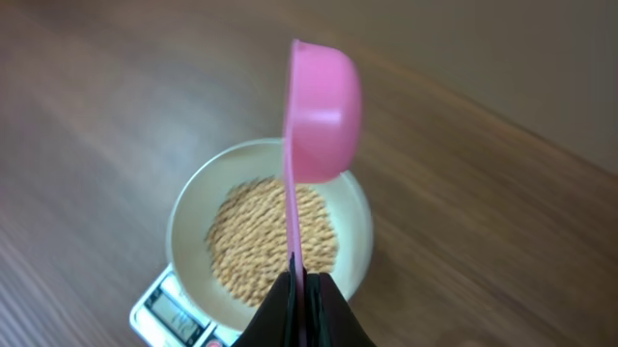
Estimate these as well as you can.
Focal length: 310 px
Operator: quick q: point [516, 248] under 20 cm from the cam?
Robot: No.
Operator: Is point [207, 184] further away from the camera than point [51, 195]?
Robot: No.
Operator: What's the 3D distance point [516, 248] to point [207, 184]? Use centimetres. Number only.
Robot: 34.9
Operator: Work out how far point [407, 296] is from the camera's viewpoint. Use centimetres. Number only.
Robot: 33.4
